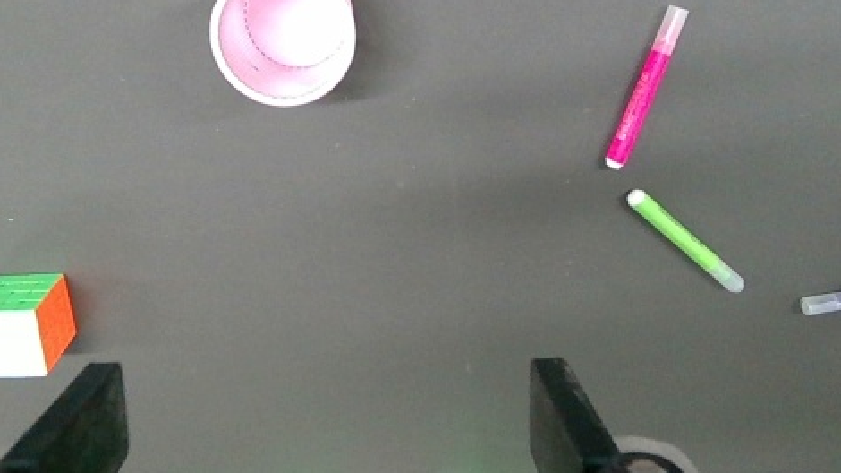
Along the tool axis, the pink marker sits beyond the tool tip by 37.4 centimetres.
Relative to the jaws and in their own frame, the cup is 5.8 centimetres to the left, 11.6 centimetres up and 36.6 centimetres forward.
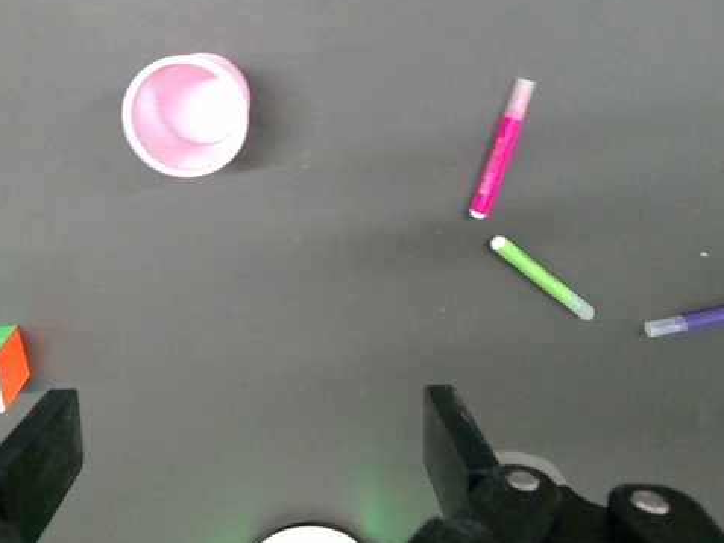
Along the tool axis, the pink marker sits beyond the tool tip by 38.1 centimetres.
